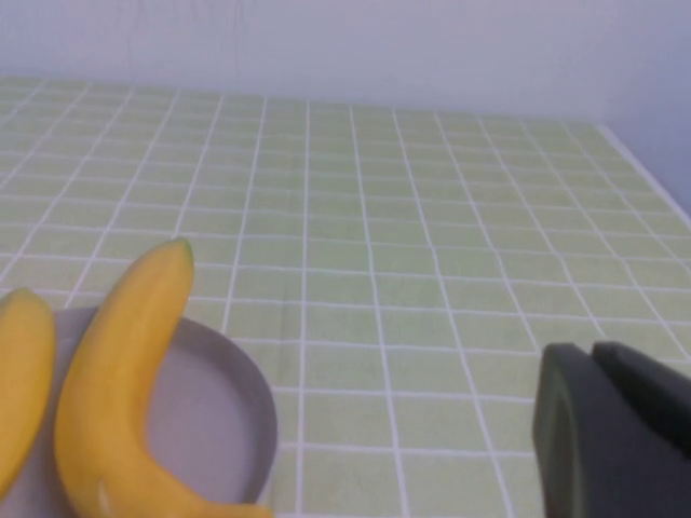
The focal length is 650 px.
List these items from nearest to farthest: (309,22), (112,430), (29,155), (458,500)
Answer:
(112,430)
(458,500)
(29,155)
(309,22)

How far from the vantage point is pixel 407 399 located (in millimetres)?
380

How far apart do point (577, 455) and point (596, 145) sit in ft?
2.333

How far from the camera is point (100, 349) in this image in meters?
0.318

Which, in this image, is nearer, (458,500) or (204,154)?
(458,500)

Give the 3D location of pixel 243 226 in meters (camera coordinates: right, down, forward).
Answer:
(-0.080, -0.038, 0.523)

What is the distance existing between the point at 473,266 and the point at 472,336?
0.086m

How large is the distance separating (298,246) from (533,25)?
0.402 meters

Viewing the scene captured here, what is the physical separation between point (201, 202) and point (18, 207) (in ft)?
0.454

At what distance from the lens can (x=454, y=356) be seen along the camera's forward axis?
41.6 centimetres

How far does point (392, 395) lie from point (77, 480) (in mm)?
178

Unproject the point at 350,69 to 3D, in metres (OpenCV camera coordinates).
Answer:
(0.008, -0.226, 0.730)

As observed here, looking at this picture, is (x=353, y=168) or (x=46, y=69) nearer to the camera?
(x=353, y=168)

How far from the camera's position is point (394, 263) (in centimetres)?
49.8

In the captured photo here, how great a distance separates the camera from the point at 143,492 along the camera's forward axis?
0.852 ft

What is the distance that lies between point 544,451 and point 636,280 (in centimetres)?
44.4

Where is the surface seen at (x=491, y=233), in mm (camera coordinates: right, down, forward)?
(125, -33, 551)

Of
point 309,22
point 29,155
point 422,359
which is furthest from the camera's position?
point 309,22

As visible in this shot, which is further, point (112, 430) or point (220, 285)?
point (220, 285)

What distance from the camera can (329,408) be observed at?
369 millimetres

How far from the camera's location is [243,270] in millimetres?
473

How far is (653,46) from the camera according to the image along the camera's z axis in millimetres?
733

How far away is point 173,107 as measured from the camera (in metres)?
0.711
